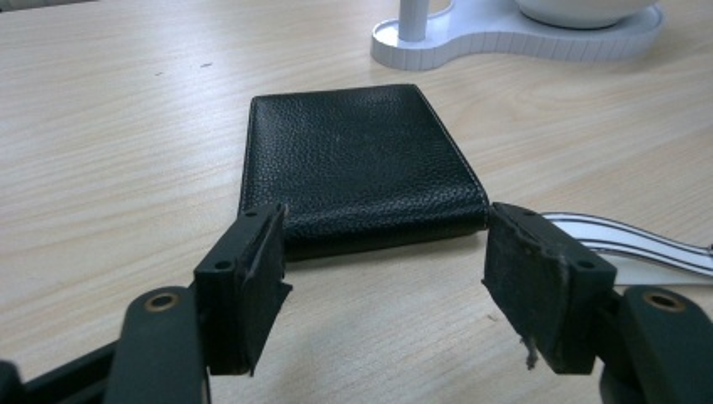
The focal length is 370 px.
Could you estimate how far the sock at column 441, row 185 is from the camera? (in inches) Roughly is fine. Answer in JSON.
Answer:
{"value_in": null}
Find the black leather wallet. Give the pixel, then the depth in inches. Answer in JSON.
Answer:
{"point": [362, 165], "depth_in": 6}
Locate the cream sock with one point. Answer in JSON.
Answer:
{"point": null}
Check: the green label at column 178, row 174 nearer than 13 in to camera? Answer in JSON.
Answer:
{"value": null}
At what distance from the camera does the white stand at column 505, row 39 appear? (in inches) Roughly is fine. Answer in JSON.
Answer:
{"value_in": 11}
